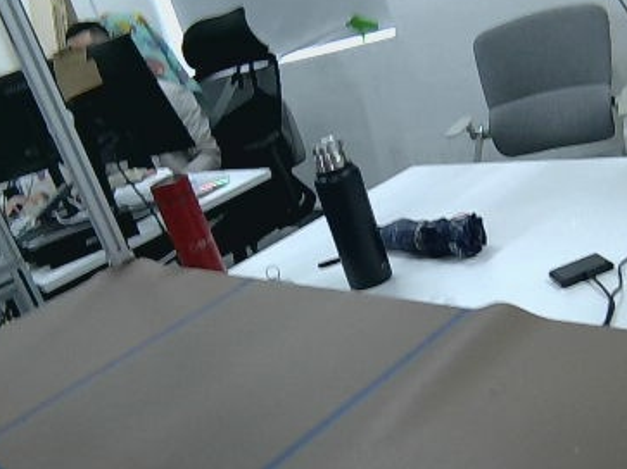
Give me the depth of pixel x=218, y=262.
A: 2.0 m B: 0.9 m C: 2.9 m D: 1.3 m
D
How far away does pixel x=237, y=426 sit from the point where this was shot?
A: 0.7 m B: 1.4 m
A
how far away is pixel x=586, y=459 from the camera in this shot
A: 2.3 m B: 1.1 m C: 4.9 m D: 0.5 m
D
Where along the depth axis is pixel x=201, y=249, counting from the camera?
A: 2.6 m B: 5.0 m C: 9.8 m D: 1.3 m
D
